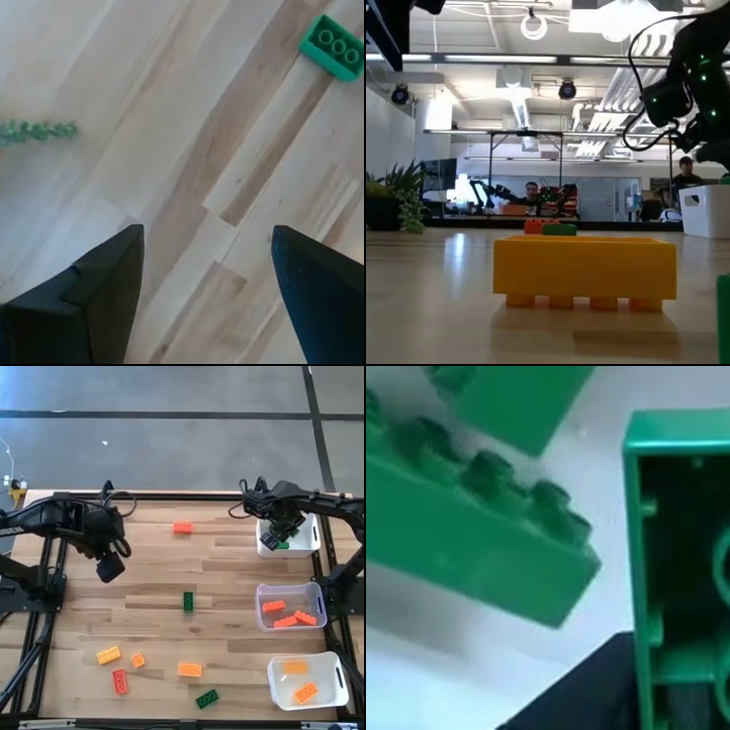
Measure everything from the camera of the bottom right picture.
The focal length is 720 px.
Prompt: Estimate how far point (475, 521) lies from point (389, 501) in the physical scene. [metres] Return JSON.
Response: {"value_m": 0.017}

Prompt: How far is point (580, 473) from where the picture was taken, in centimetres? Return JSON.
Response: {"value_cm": 18.8}

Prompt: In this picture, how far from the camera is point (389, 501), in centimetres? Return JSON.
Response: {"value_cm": 14.3}

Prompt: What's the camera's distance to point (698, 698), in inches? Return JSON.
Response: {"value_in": 3.8}

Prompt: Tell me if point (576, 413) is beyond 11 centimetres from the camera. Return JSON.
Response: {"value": true}

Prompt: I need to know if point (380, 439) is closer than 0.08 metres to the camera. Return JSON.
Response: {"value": false}

